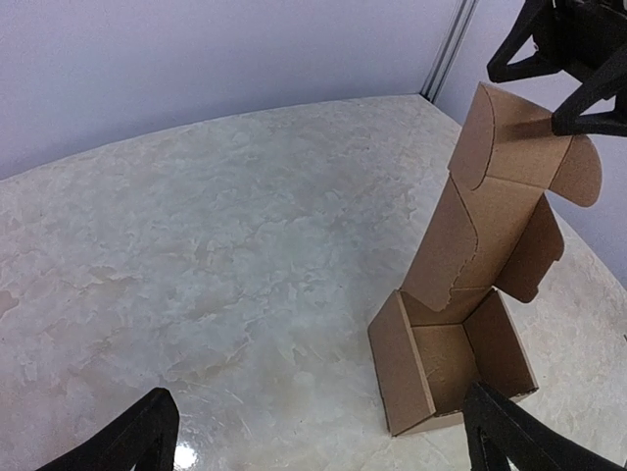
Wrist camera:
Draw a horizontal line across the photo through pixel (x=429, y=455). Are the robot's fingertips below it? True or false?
False
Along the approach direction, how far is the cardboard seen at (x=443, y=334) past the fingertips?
0.174 meters
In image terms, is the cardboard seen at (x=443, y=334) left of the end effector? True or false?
False
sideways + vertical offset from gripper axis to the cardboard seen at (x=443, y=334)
0.124 meters right, 0.134 meters down
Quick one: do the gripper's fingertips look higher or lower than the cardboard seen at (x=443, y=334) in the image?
Lower
